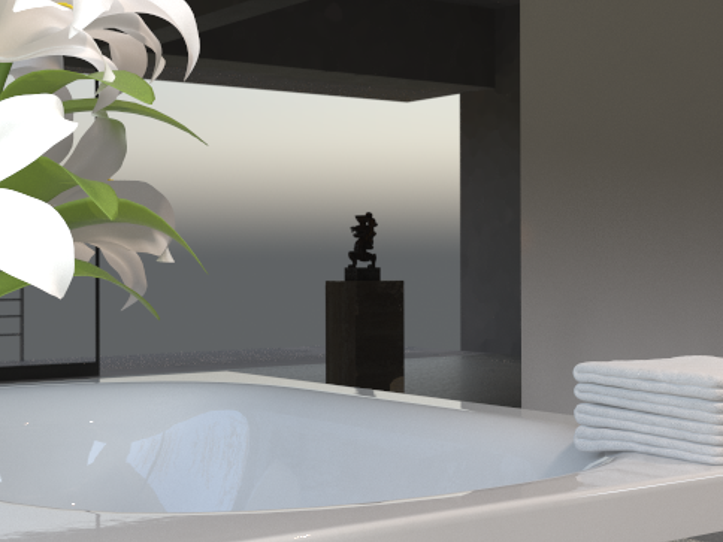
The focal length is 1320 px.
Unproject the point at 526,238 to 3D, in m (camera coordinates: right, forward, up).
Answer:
(0.72, 5.78, 0.14)

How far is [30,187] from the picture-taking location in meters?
1.01

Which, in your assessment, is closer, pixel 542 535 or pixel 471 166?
pixel 542 535

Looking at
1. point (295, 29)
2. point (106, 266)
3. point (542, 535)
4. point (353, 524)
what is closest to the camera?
point (353, 524)

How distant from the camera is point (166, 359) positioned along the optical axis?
15.7 feet

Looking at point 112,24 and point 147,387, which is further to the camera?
point 147,387

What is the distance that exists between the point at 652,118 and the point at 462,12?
4.00ft

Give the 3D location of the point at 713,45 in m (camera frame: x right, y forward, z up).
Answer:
(1.74, 6.49, 1.12)

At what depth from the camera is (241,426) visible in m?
3.09

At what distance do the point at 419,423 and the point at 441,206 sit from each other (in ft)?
9.69

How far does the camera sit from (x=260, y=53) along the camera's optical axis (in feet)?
16.4

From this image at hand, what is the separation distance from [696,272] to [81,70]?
3250mm

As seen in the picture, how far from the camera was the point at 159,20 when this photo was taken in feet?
15.6

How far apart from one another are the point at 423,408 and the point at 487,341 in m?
3.01

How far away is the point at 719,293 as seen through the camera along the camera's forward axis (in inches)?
256

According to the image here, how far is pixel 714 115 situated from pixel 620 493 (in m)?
5.11

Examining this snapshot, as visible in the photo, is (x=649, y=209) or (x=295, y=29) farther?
(x=649, y=209)

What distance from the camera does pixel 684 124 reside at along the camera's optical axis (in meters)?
6.37

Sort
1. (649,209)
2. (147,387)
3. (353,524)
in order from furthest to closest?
(649,209), (147,387), (353,524)

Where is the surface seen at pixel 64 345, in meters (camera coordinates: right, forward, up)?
(-1.01, 4.57, -0.25)

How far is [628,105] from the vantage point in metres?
6.14

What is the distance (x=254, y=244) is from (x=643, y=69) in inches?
89.4

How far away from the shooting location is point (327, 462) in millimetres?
2804
